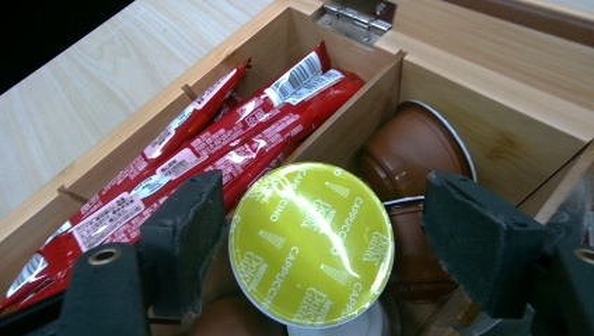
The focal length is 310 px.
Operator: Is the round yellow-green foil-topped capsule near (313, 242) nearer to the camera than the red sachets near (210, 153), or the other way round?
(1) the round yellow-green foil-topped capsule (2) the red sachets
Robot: 1
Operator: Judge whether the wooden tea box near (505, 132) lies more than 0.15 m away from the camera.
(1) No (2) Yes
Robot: 1
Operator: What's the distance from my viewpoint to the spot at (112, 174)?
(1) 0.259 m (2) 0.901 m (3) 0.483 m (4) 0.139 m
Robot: 4
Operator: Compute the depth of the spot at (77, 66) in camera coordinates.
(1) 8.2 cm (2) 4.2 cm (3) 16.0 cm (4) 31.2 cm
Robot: 4
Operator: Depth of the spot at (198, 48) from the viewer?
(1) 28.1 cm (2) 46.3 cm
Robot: 1
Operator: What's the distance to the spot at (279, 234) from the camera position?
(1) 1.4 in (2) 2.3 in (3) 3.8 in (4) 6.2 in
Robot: 3
